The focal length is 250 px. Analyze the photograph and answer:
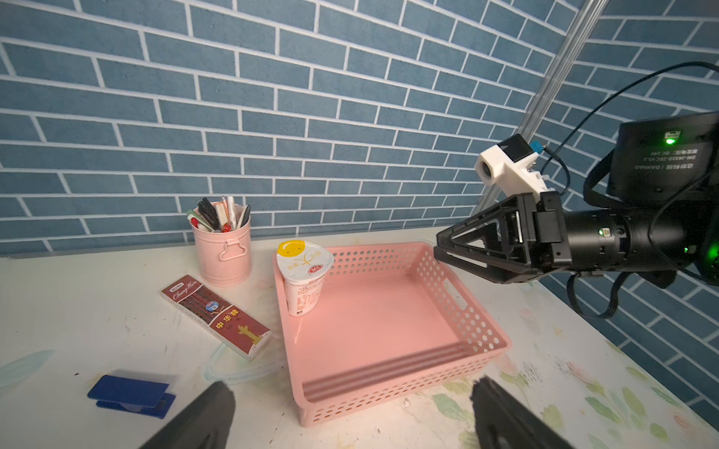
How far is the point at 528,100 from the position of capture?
0.682 meters

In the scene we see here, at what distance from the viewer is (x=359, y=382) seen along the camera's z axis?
0.378 meters

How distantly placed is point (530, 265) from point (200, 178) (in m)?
0.545

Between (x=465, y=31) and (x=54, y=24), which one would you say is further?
(x=465, y=31)

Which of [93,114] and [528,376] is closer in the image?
[93,114]

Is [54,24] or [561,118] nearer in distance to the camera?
[54,24]

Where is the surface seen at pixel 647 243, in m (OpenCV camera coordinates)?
(0.239, 0.001, 0.202)

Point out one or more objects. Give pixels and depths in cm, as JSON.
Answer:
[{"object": "blue clip", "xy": [130, 392], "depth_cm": 29.1}]

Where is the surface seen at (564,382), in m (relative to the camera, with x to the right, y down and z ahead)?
(0.388, 0.241, 0.454)

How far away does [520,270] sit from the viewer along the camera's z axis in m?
0.213

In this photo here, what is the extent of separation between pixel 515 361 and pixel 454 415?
181 millimetres

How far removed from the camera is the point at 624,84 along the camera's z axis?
1.806 ft

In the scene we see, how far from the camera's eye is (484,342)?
418 mm

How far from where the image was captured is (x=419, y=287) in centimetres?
55.7

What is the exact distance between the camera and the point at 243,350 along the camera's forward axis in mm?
367

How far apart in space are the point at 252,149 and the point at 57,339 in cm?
39.3

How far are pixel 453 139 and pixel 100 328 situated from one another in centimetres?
79.3

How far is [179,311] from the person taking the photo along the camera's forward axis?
40.9cm
